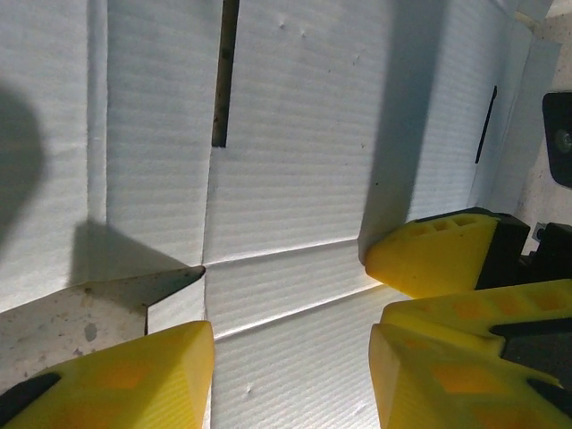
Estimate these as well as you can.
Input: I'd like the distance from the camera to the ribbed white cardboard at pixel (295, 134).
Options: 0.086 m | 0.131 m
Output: 0.131 m
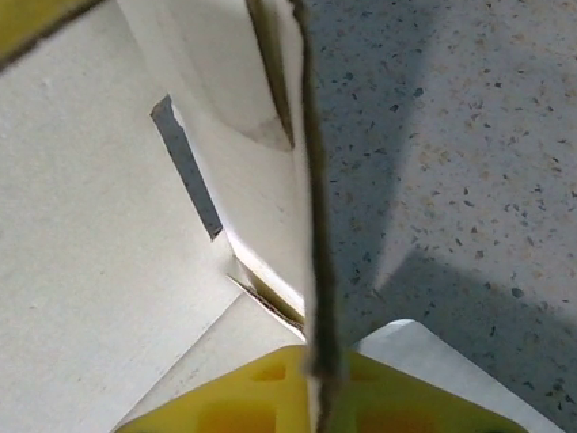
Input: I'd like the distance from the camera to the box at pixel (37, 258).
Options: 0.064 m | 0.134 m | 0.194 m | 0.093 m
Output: 0.093 m
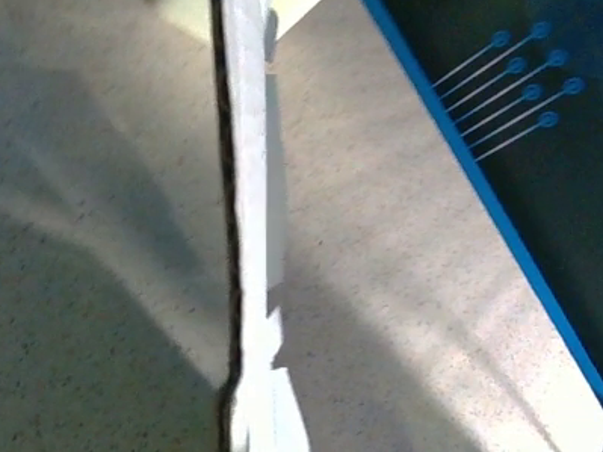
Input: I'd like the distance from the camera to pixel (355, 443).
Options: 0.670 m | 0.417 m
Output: 0.417 m
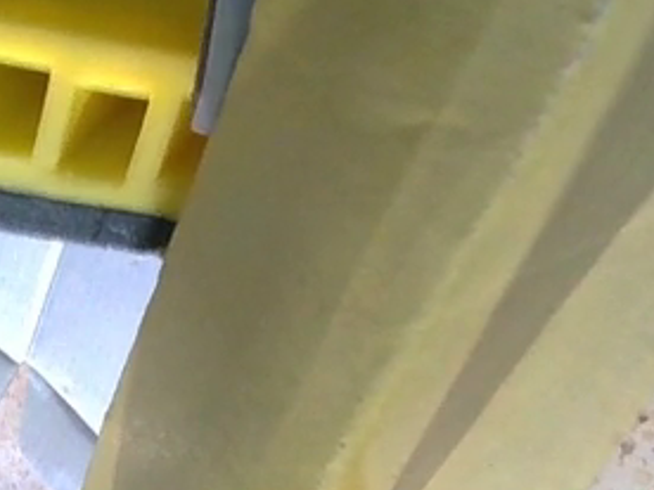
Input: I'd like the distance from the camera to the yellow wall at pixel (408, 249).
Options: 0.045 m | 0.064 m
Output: 0.064 m
